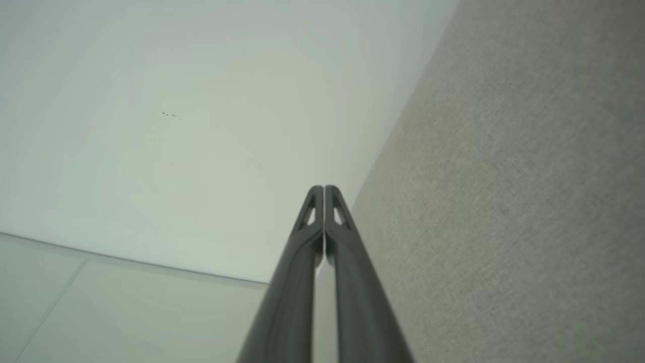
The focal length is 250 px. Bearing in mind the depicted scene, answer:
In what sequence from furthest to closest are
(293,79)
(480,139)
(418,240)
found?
(293,79) → (418,240) → (480,139)

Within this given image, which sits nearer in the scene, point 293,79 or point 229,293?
point 293,79

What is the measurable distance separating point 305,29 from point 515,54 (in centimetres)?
43.6

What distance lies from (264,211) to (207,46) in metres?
0.51

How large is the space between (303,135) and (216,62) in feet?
0.88

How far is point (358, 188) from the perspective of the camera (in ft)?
2.49

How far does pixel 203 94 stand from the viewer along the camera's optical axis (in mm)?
616

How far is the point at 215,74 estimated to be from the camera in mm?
587

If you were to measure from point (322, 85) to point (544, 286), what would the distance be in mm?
549

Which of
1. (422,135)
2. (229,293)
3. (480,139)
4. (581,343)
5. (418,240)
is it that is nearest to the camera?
(581,343)

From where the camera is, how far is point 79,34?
0.53 metres

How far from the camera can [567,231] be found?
13.3 centimetres

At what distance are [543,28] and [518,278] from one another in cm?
18.3

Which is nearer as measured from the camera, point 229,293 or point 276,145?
point 276,145

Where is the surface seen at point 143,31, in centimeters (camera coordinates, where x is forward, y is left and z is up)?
(53.5, 39.7, 32.9)

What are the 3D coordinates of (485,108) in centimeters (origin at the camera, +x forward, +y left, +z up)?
(21.5, -14.6, 6.1)

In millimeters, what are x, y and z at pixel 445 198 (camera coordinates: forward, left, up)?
(234, -119, -20)

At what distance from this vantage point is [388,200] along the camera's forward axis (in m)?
0.35

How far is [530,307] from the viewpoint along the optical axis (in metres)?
0.14

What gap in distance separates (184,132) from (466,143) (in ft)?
2.27

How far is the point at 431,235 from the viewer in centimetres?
24.1

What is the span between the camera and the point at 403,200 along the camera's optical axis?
30.9cm

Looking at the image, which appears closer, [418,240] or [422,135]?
[418,240]
